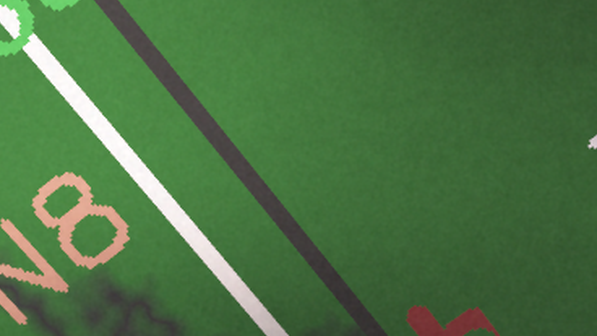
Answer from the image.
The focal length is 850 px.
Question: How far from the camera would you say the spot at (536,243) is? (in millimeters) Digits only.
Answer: 172

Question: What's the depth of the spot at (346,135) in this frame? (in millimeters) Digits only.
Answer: 163

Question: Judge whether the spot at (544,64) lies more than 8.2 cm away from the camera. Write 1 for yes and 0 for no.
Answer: 1

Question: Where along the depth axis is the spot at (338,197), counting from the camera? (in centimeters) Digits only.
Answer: 17

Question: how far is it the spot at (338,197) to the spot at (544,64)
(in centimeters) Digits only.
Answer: 5

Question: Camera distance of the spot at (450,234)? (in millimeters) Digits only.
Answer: 170

